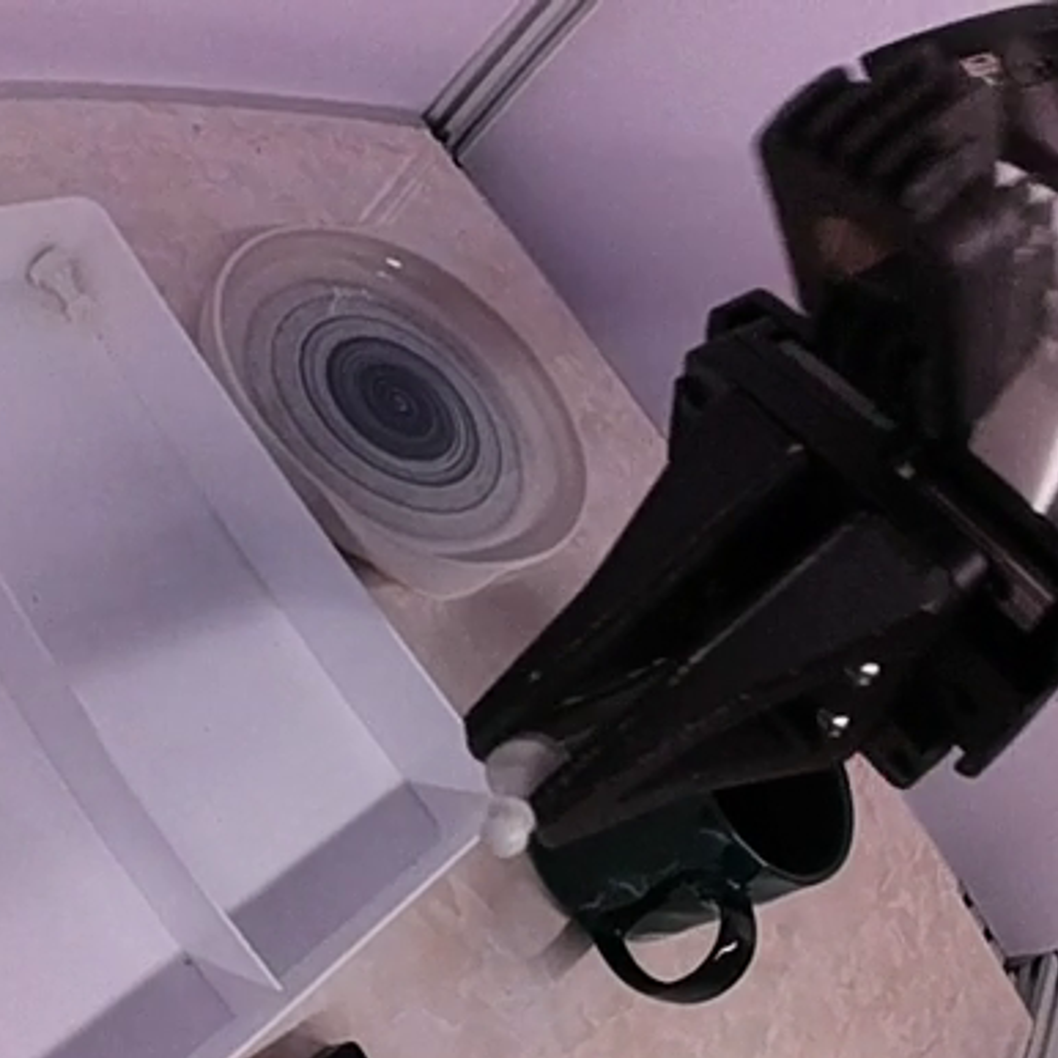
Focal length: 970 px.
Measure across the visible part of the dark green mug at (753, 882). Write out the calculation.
Real size ≈ 9.2 cm
Opposite edges: (590, 931), (848, 854)
Size in the image = √((848 − 590)² + (931 − 854)²) = 269 px
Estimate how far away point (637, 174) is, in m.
0.588
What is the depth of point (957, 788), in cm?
61.3
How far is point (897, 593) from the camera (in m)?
0.152
